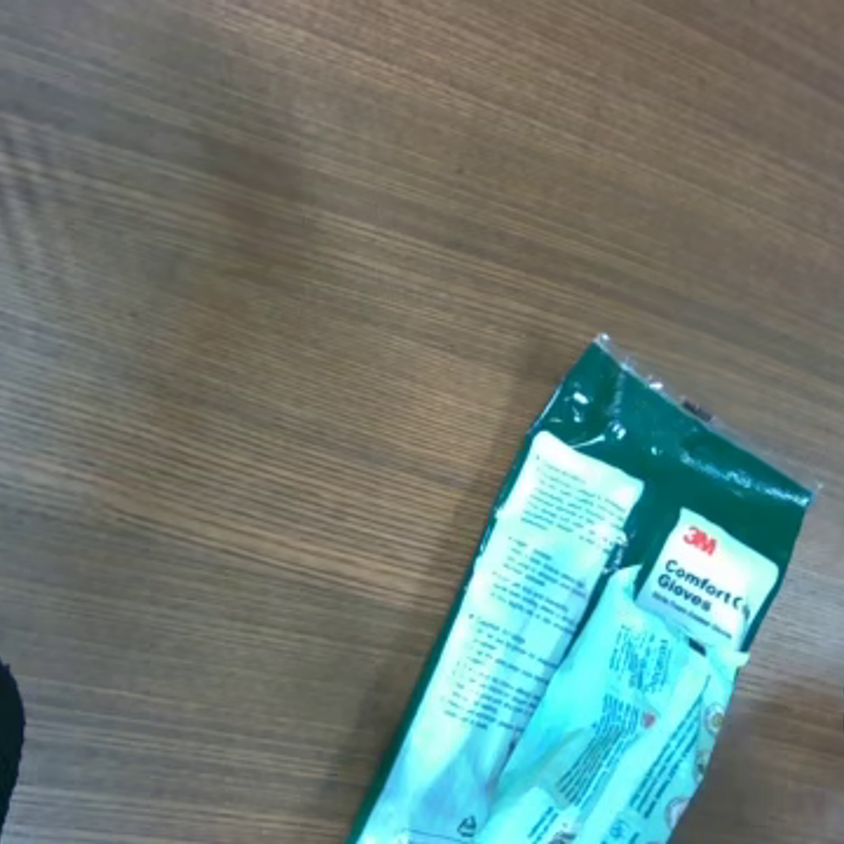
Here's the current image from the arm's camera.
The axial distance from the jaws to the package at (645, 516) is 194 millimetres.
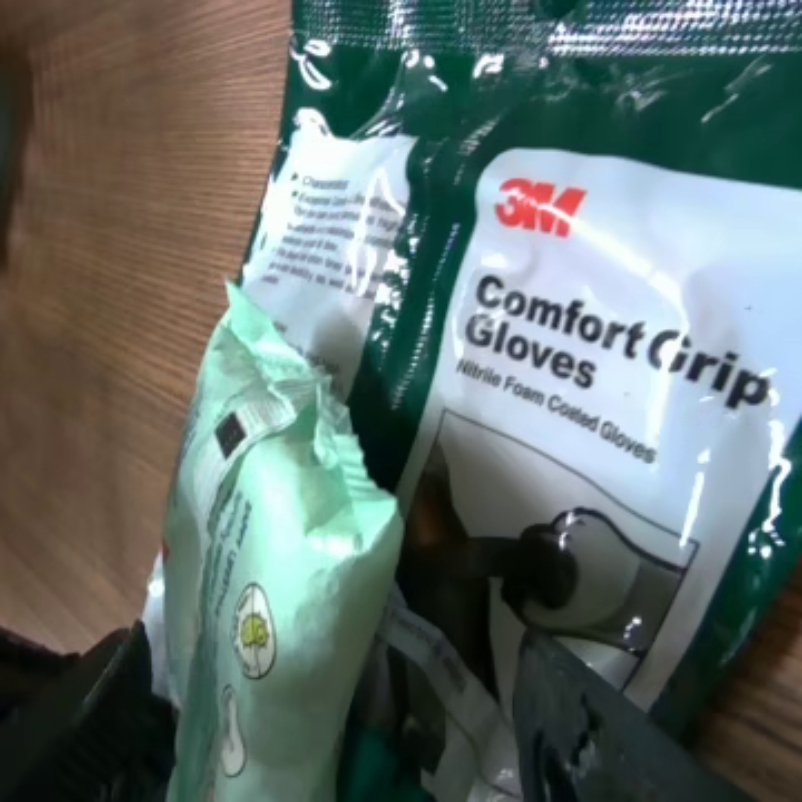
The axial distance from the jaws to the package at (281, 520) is 16 millimetres.
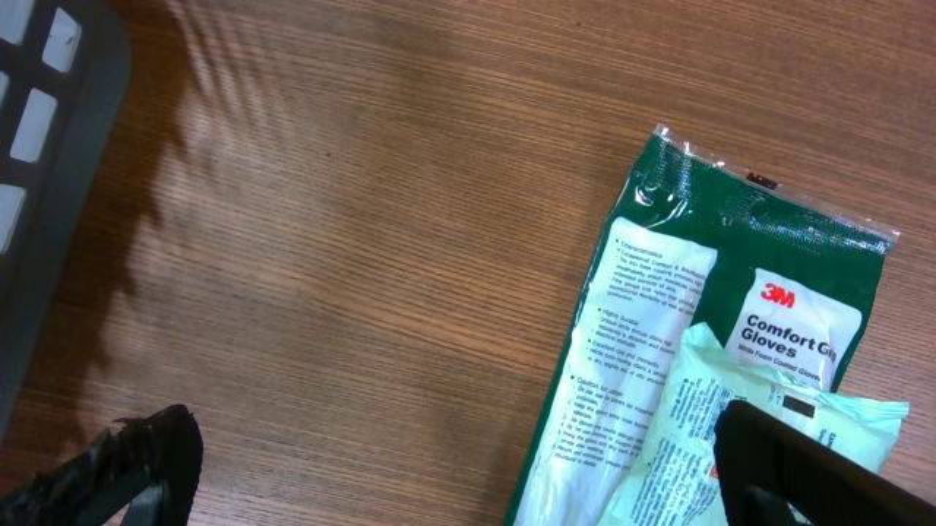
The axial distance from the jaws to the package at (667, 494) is 75 millimetres.
